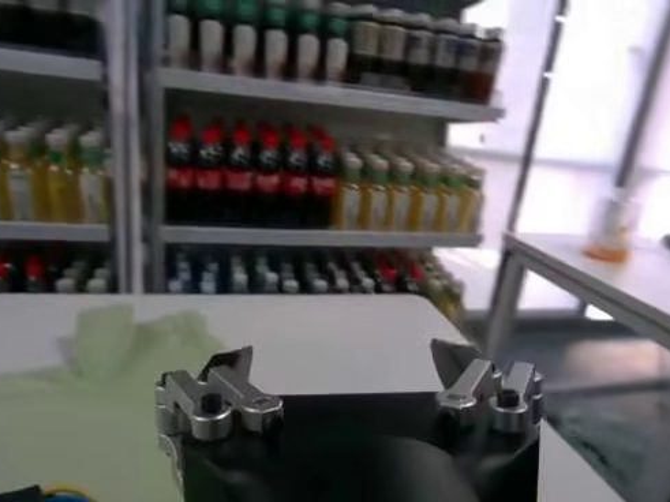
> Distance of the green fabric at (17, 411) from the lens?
Roughly 36.1 centimetres.
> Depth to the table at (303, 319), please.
It's 57.7 centimetres away.
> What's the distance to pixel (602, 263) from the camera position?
I'd say 101.9 centimetres.
